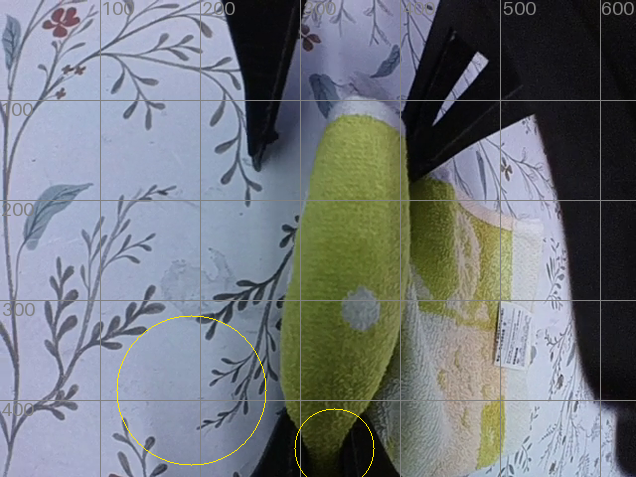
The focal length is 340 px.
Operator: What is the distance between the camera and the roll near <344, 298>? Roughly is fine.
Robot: The camera is 7 centimeters from the roll near <344, 298>.
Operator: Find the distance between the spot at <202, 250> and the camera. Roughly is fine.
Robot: Close to 10 centimeters.
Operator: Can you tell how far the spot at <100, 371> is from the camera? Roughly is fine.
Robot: 8 centimeters from the camera.
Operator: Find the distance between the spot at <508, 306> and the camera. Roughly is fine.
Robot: Around 14 centimeters.
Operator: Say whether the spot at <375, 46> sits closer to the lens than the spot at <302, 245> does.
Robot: No
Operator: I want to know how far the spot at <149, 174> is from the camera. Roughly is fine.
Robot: 10 centimeters or so.
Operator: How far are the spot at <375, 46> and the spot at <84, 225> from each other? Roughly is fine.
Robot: They're about 15 centimeters apart.
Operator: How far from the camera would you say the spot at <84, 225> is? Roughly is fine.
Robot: 9 centimeters, roughly.
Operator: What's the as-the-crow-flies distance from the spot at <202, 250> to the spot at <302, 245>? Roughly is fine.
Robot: About 4 centimeters apart.
